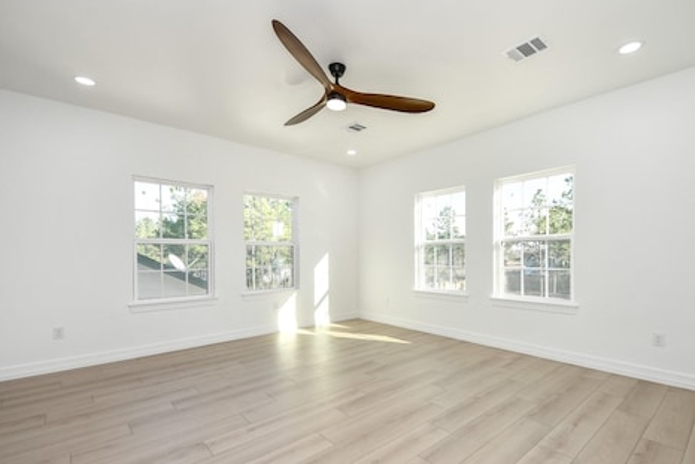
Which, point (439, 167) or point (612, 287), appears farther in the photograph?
point (439, 167)

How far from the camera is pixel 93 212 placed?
13.0 ft

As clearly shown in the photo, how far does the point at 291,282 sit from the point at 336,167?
2084 mm

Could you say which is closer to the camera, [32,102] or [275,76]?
[275,76]

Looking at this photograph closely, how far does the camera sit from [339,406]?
254 cm

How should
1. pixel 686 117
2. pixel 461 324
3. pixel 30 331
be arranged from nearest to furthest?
pixel 686 117 < pixel 30 331 < pixel 461 324

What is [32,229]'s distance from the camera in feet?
12.0

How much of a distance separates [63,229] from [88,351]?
1.29 meters

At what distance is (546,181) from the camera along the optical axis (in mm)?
3805

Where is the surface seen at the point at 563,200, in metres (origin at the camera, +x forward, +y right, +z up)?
(3.63, 2.37, 0.33)

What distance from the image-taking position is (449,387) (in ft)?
9.32

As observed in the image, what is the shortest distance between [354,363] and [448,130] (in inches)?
119

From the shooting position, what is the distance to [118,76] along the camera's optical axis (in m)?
3.30

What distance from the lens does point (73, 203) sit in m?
3.86

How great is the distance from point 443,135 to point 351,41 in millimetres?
2268

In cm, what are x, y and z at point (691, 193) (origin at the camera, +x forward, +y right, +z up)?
(273, 292, 32)

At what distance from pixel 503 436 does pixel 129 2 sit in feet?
11.8

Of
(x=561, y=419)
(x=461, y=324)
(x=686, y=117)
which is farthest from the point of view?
(x=461, y=324)

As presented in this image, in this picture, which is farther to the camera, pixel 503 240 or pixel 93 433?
pixel 503 240

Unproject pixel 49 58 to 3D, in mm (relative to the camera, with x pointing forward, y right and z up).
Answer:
(3067, -2333, 1350)

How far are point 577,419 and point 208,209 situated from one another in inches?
180

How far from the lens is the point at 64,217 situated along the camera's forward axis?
12.5 ft

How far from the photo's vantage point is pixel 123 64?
310 cm
